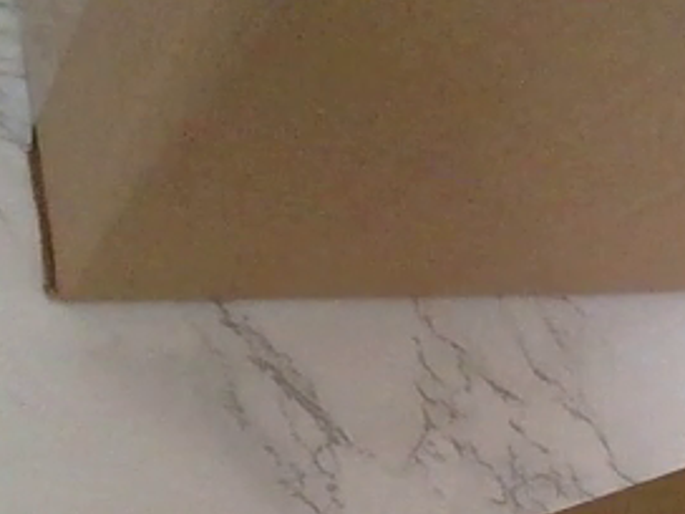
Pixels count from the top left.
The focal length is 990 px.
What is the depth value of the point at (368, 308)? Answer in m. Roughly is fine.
0.28
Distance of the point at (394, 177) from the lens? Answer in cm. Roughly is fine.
20
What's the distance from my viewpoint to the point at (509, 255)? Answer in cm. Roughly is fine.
26
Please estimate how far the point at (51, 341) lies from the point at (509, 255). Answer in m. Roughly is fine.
0.12
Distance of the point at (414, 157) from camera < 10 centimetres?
No
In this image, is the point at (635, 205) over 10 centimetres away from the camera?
Yes
